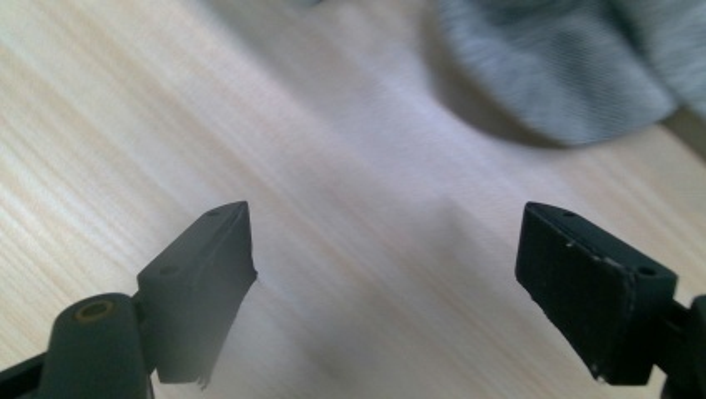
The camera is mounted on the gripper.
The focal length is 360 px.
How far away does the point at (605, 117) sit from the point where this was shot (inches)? 4.7 inches
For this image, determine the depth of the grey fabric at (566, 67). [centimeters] 11.6 centimeters
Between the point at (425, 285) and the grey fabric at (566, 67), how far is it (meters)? 0.088 meters
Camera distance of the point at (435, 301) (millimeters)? 135 millimeters
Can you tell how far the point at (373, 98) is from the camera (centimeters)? 13.1 centimeters
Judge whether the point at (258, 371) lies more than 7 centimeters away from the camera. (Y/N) Y
